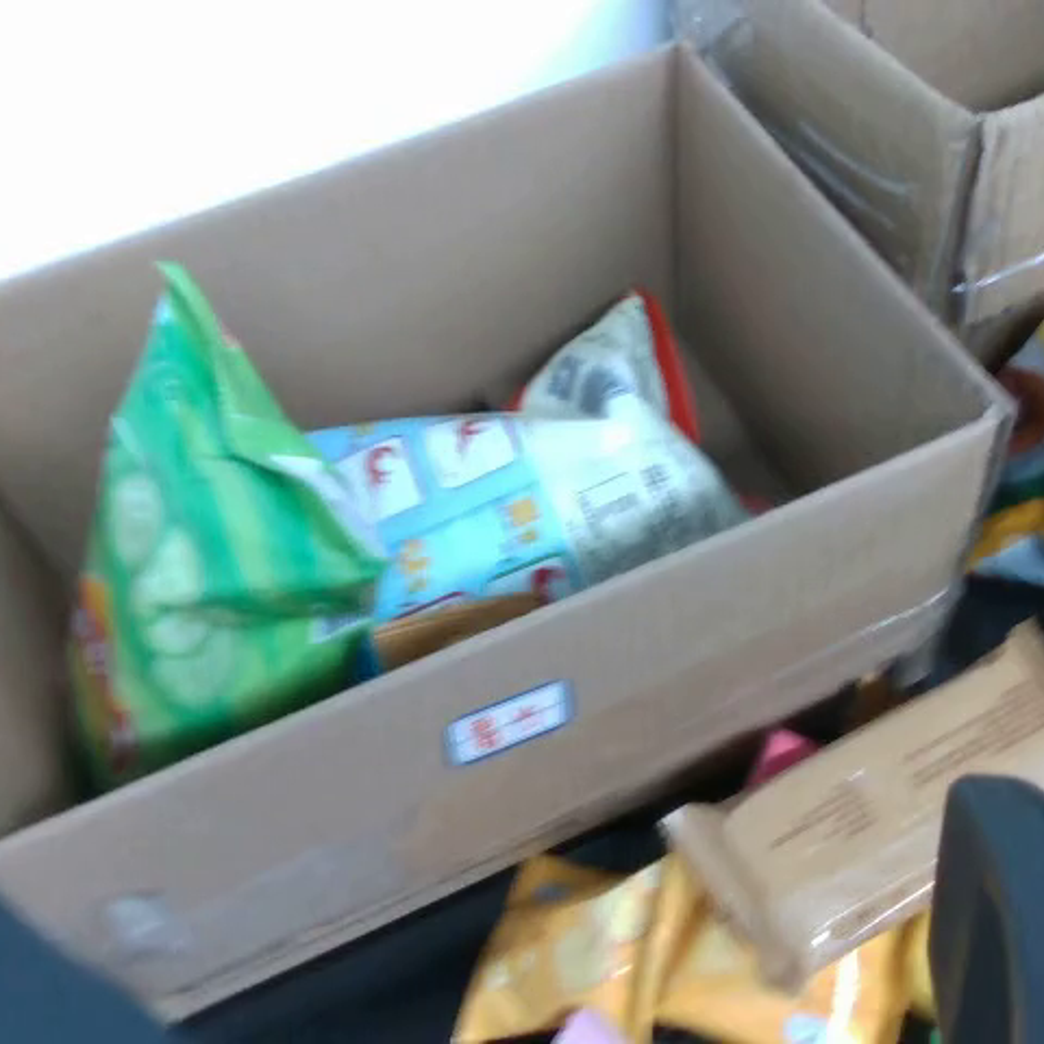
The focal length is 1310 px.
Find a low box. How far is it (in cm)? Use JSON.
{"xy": [553, 697], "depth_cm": 37.9}
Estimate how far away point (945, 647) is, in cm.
49.7
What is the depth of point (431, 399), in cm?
57.1
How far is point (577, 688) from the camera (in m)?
0.38
